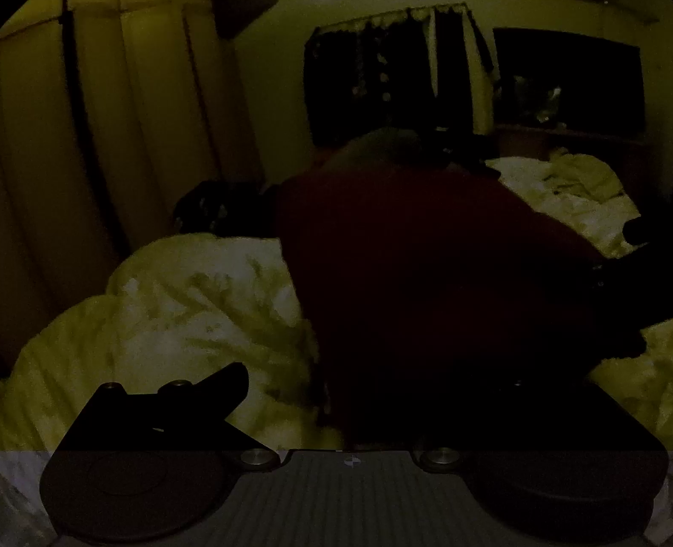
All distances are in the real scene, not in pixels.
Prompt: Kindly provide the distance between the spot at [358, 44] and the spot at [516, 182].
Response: 5.4ft.

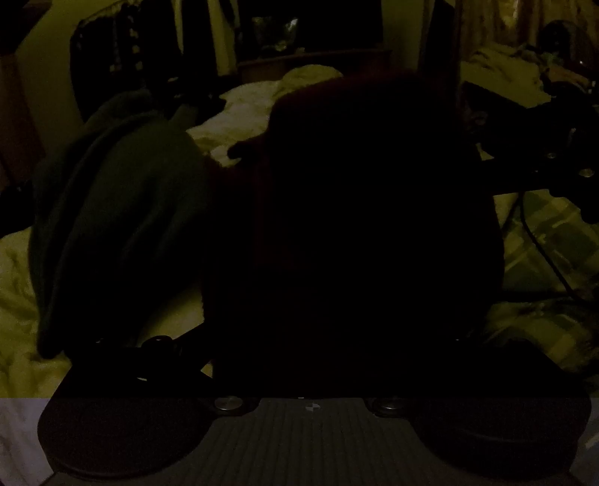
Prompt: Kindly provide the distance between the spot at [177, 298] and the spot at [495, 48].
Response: 4.8ft.

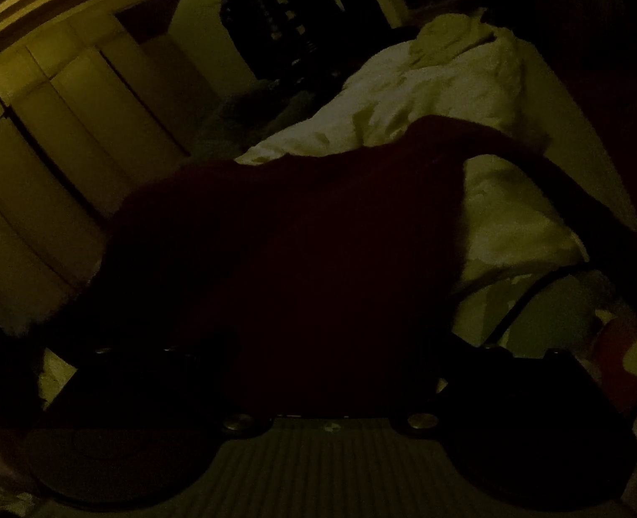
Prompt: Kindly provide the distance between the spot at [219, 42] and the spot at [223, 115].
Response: 7.0ft.

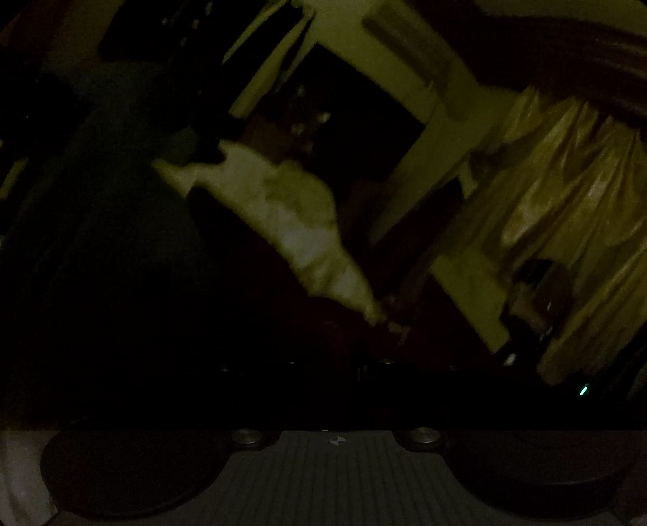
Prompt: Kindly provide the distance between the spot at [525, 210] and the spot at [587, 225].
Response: 1.3ft.

